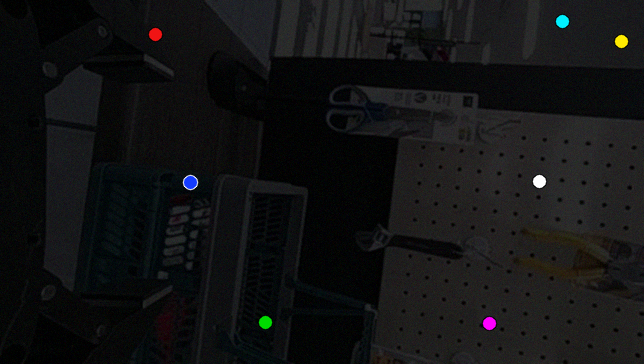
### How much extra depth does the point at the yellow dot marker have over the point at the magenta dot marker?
Around 216.2cm deeper.

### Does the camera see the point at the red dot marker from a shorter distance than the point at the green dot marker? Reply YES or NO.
YES

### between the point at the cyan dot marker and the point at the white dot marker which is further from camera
The point at the cyan dot marker, it's more distant.

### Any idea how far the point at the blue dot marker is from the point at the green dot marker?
That's roughly 25.6cm.

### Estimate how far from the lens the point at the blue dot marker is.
It's about 28.5cm away.

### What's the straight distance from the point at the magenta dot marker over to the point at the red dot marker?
Close to 55.0cm.

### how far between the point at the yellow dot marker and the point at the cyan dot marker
Straight line: 70.4cm.

